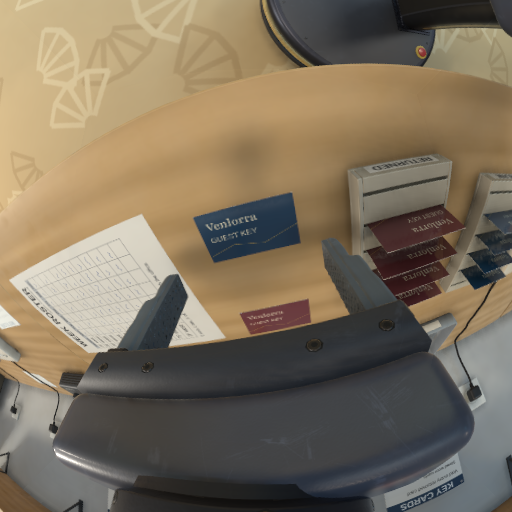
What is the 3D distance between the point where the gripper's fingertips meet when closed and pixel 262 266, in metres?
0.082

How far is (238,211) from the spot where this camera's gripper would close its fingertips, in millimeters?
61

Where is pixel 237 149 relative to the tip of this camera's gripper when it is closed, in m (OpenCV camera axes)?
(-0.010, -0.087, 0.006)

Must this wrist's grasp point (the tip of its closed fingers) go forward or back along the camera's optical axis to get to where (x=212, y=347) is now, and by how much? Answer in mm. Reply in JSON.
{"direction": "back", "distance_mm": 89}

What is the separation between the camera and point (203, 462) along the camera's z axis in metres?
0.034

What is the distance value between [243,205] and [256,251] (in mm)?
50

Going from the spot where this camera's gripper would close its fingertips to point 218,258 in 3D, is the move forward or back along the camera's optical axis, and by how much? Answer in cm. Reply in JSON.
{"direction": "forward", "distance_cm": 7.0}

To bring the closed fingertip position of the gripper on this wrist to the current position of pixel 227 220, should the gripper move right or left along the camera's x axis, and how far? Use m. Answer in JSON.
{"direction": "left", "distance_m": 0.021}

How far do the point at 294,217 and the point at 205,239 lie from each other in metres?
0.081

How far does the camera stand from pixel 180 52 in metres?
0.620

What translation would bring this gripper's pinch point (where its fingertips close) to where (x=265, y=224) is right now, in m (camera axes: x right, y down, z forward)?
(0.012, -0.037, 0.049)

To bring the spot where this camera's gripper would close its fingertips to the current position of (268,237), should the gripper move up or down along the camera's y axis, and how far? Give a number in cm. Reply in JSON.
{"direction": "up", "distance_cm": 2.6}

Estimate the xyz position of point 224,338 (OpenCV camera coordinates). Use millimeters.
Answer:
(-45, 117, 323)

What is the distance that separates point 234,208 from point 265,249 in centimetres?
5.2

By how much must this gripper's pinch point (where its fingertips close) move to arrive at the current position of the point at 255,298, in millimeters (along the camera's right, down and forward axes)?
(3, 39, 113)

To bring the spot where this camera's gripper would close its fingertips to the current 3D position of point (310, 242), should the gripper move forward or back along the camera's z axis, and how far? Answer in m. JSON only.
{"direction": "forward", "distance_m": 0.066}

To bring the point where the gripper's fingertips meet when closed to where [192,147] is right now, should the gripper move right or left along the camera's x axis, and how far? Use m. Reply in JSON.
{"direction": "left", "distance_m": 0.043}

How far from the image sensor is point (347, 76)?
0.415ft

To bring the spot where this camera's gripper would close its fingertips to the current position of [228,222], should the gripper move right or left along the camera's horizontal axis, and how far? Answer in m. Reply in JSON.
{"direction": "left", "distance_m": 0.020}

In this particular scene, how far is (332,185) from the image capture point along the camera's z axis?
0.184 m
